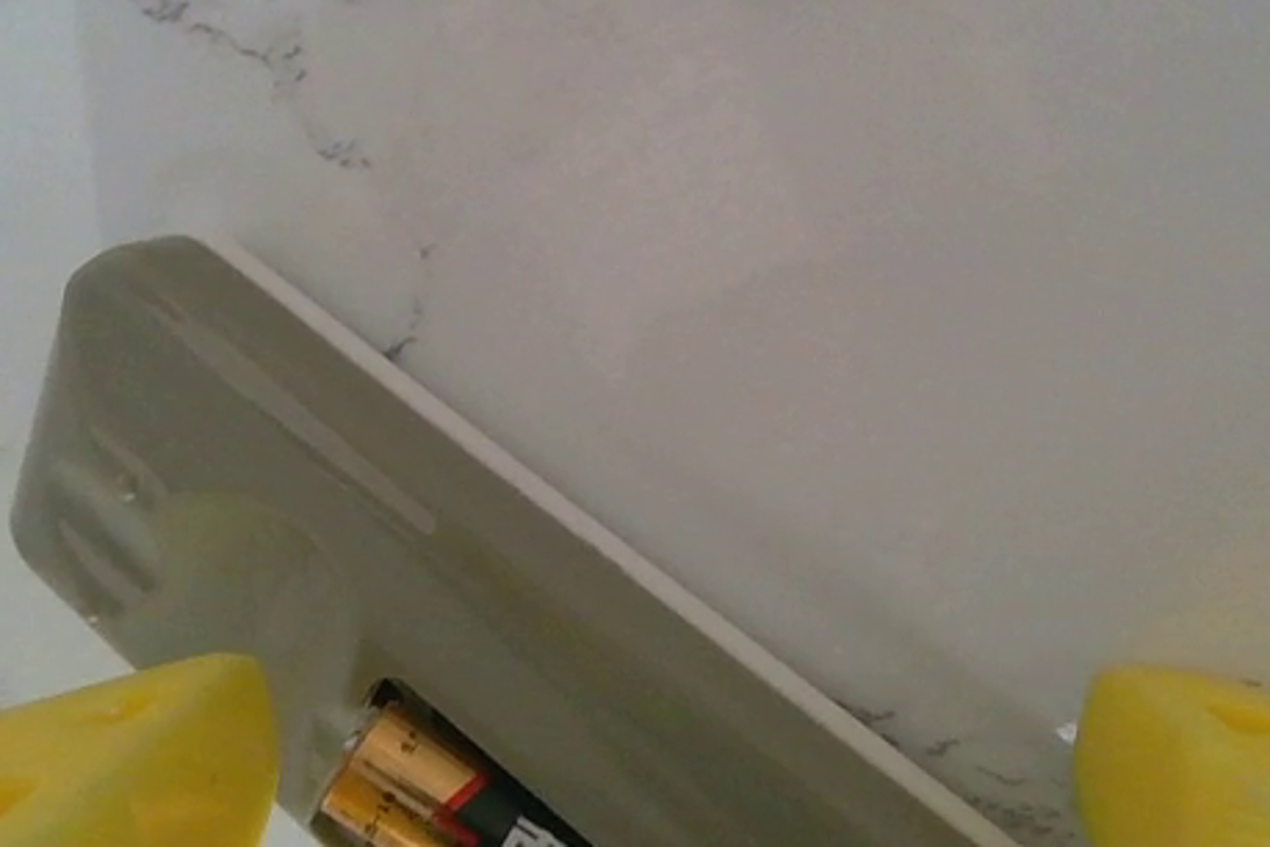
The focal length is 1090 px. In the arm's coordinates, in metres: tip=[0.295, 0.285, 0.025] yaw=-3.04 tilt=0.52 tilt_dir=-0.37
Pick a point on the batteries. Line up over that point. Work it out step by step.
Batteries: pixel (482, 829)
Going straight down, the gripper lands at: (681, 717)
Error right in the image ≈ -0.013 m
Error up in the image ≈ -0.008 m
Image right, in the arm's axes = (cos(yaw), sin(yaw)) = (cos(-3.04), sin(-3.04)) = (-0.995, -0.101)
Image up, in the arm's axes = (-sin(yaw), cos(yaw)) = (0.101, -0.995)
Move = error right × image right + error up × image up = -0.013 × (-0.995, -0.101) + (-0.008) × (0.101, -0.995) = (0.012, 0.009) m
Target = tip + move = (0.295, 0.285) + (0.012, 0.009) = (0.307, 0.294) m
Distance to move = √(0.012² + 0.009²) = 0.015 m
Already lined up (within 0.02 m)? 0.015 < 0.02, so yes
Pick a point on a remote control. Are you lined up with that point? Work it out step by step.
Remote control: pixel (344, 483)
Going straight down, the gripper lands at: (681, 717)
Error right in the image ≈ -0.034 m
Error up in the image ≈ 0.016 m
Image right, in the arm's axes = (cos(yaw), sin(yaw)) = (cos(-3.04), sin(-3.04)) = (-0.995, -0.101)
Image up, in the arm's axes = (-sin(yaw), cos(yaw)) = (0.101, -0.995)
Move = error right × image right + error up × image up = -0.034 × (-0.995, -0.101) + 0.016 × (0.101, -0.995) = (0.035, -0.012) m
Target = tip + move = (0.295, 0.285) + (0.035, -0.012) = (0.330, 0.273) m
Distance to move = √(0.035² + (-0.012)²) = 0.037 m
Lined up (within 0.02 m)? 0.037 ≥ 0.02, so no
